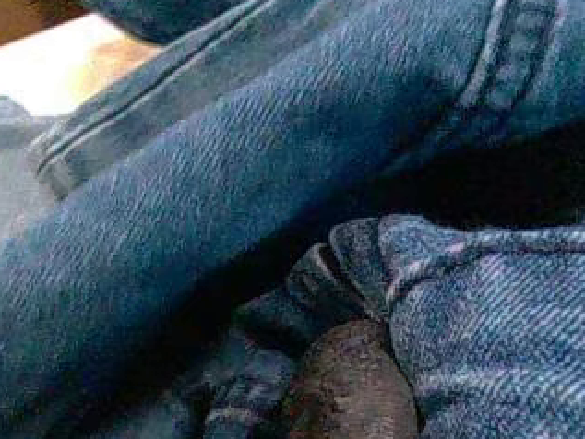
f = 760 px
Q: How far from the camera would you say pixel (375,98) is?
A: Roughly 8.9 centimeters from the viewpoint.
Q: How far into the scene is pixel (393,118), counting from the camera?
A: I'd say 9.0 centimeters.
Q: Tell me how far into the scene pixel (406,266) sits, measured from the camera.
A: Somewhere near 8.2 centimeters.
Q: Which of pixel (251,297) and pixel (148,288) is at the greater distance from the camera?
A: Pixel (251,297) is deeper.
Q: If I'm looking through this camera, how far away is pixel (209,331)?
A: Looks like 10.7 centimeters.
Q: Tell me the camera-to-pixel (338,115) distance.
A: 8.9 centimeters.
